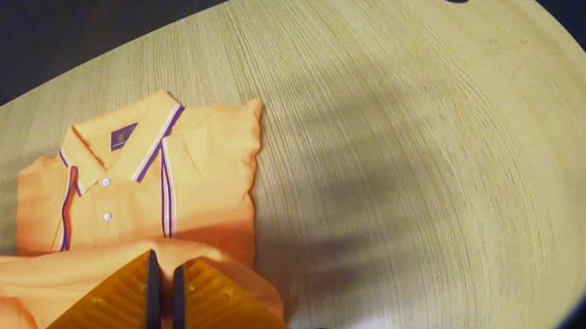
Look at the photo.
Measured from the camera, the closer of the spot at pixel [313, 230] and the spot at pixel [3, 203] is the spot at pixel [313, 230].
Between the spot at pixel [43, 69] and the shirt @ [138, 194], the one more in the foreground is the shirt @ [138, 194].
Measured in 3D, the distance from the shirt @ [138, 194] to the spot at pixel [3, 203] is 247 mm.
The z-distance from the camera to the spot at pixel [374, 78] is 294 mm.
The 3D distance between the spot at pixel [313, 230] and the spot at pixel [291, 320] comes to 76 mm.
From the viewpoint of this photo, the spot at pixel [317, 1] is 365 mm away.
